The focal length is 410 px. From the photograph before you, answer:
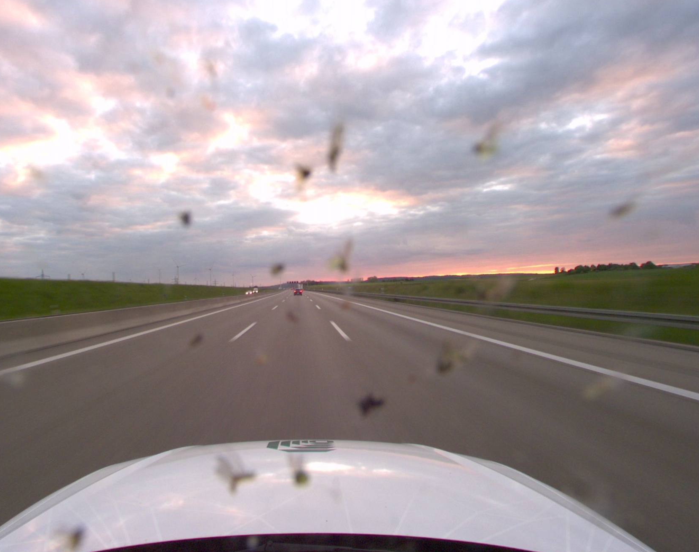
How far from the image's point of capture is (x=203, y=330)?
14653mm

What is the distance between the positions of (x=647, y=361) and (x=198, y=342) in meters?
10.2

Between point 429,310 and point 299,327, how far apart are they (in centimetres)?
1111

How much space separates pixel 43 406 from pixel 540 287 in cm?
2138

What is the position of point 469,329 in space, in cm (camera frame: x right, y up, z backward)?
(396, -181, -1462)

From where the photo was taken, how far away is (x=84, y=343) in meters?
10.8

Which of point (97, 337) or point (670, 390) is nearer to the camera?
point (670, 390)

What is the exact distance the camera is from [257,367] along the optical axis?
7.59 metres

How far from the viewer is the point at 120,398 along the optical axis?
5.29 metres

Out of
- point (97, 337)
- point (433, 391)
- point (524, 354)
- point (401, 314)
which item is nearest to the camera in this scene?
point (433, 391)

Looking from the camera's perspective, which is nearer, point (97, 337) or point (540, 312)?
point (97, 337)

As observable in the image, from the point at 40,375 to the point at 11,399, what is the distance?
5.76 feet

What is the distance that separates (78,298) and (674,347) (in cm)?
5861

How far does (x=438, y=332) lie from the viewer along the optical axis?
13.7 meters

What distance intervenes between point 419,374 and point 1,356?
29.9 feet

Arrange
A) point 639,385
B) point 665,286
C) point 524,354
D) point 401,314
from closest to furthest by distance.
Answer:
point 639,385 → point 524,354 → point 665,286 → point 401,314

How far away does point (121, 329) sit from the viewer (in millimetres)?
14383

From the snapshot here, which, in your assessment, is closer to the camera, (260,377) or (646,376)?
(260,377)

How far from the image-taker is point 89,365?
758 cm

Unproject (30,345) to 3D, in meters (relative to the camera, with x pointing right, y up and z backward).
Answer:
(-8.09, -1.72, -9.29)

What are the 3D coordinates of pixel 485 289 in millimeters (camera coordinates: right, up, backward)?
(8634, -863, -28217)

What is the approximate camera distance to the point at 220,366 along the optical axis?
301 inches

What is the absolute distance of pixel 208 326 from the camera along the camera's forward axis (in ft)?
51.7
